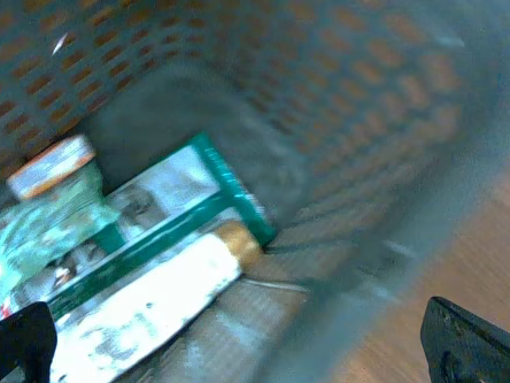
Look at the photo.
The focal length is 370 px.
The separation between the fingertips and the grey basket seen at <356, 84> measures 24.4 centimeters.
